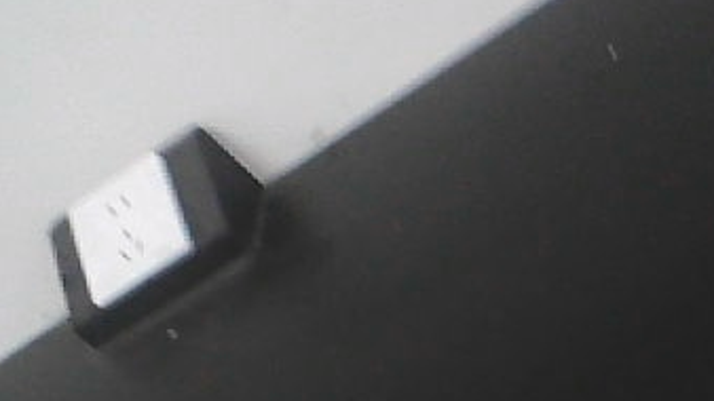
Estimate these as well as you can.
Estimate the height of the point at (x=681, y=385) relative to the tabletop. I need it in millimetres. Its height is 0 millimetres.
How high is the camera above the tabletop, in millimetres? The camera is at 269 millimetres.
